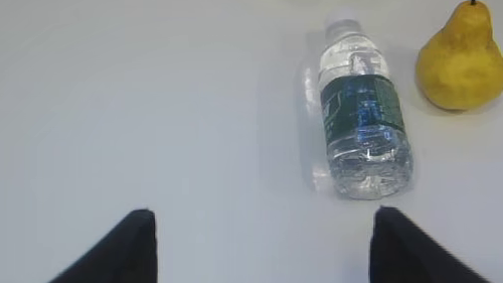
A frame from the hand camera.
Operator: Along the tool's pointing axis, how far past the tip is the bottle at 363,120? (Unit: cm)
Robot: 23.2 cm
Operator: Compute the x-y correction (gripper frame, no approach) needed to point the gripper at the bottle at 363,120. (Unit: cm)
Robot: Right by 7.6 cm, down by 6.0 cm
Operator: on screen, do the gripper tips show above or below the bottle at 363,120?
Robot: Below
